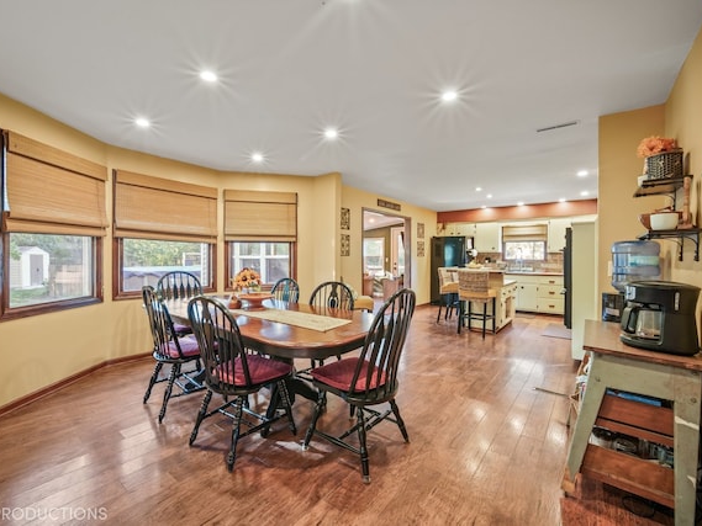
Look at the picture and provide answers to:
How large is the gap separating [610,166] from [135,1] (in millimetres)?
3444

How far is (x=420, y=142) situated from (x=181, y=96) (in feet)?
7.51

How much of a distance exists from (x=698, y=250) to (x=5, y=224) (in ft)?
14.8

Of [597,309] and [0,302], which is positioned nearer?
[0,302]

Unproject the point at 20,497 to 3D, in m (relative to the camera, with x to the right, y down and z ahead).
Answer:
(-1.70, 1.20, 1.56)

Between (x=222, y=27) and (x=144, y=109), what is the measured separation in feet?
4.47

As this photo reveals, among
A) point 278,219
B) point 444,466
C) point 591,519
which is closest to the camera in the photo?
point 591,519

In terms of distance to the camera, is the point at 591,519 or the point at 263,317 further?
the point at 263,317

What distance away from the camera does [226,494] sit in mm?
1622

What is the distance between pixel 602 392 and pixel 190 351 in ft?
8.77

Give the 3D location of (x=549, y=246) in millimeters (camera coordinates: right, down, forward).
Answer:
(4197, -342, 6937)

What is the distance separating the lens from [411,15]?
1611 mm

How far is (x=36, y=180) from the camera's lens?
2575 millimetres

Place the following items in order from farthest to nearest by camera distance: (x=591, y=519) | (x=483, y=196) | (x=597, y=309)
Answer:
(x=483, y=196) → (x=597, y=309) → (x=591, y=519)

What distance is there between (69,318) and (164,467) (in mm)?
2069

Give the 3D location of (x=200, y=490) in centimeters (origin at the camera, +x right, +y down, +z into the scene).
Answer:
(-79, 120, 164)

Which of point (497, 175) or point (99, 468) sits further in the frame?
point (497, 175)

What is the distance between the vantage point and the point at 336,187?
463cm

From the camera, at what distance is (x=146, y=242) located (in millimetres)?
3795

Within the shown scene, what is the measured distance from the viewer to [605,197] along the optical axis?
2738 mm

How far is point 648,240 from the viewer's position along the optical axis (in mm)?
2310

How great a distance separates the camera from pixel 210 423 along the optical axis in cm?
231

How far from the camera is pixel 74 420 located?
2288mm
